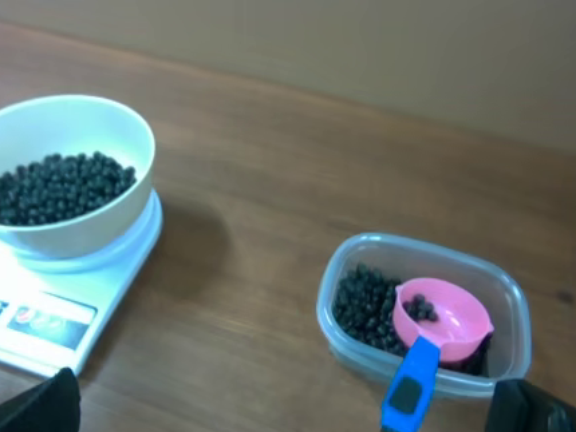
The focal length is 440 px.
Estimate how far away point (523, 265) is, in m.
0.461
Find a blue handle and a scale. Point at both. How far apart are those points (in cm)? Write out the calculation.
Blue handle: at (407, 399), depth ≈ 27.0 cm
Scale: at (18, 305), depth ≈ 36.6 cm
Offset in the image plane ≈ 30.7 cm
Depth offset = 36.6 - 27.0 = 9.6 cm
Straight-line distance = √(offset in the image plane² + depth offset²) = √(30.7² + 9.6²) = 32.2 cm
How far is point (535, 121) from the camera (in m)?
0.571
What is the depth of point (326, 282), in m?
0.346
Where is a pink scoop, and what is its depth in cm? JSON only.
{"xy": [461, 328], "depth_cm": 36.6}
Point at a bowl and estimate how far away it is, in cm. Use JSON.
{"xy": [64, 125], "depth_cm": 42.5}
